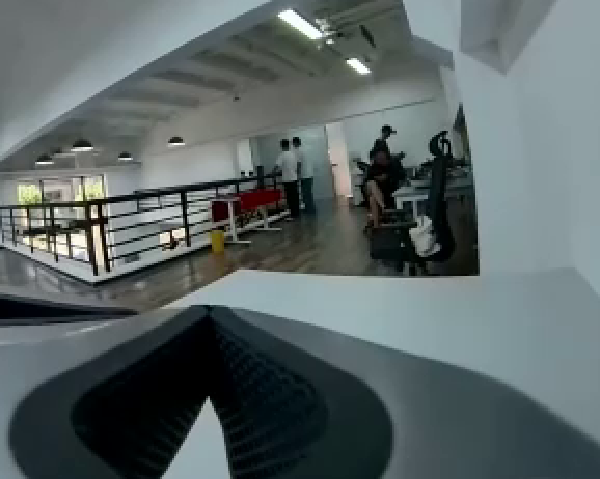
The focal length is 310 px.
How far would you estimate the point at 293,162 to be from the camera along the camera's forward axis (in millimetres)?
5165

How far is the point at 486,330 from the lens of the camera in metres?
0.654

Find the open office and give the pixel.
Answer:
(370,200)

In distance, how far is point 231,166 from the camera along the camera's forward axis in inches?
196.53

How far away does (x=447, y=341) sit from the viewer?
646 mm

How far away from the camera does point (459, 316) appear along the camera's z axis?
0.735 m

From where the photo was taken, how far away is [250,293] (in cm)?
101.9

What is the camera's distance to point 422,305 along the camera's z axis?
0.817 metres

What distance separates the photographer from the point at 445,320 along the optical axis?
0.730 metres
